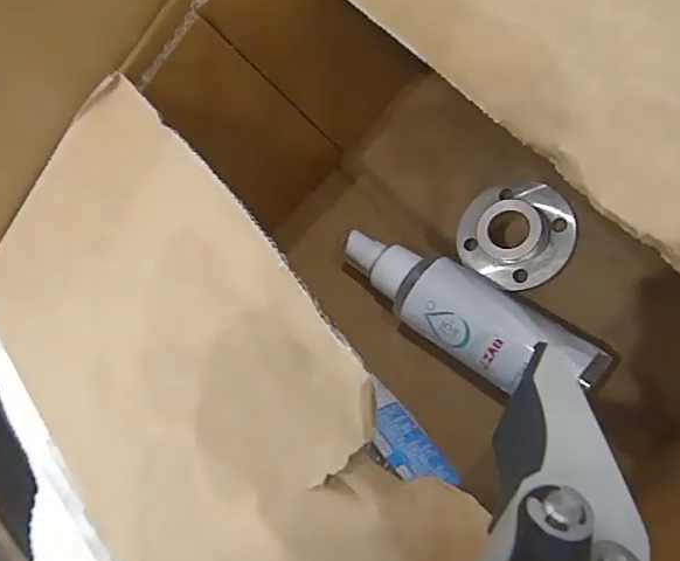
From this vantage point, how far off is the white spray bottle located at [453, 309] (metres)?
0.268 metres

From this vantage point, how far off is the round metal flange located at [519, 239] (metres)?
0.305 metres

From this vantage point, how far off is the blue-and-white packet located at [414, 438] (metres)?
0.307 metres

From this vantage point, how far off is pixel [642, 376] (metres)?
0.275 metres

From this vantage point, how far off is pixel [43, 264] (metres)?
0.216 metres

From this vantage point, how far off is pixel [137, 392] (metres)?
0.187 metres

